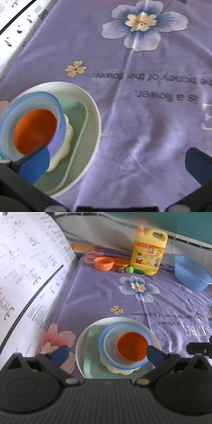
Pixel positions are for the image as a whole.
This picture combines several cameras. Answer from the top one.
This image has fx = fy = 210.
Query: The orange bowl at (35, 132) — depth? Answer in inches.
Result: The orange bowl at (35, 132) sits about 10.3 inches away.
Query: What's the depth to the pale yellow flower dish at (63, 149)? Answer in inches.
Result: It's 10.1 inches away.
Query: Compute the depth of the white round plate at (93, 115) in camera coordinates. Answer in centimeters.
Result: It's roughly 27.6 centimeters from the lens.
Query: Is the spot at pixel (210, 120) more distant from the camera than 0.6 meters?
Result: No.
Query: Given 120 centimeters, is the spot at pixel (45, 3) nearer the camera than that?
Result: Yes.
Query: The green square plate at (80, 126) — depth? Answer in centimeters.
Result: Maybe 27.6 centimeters.
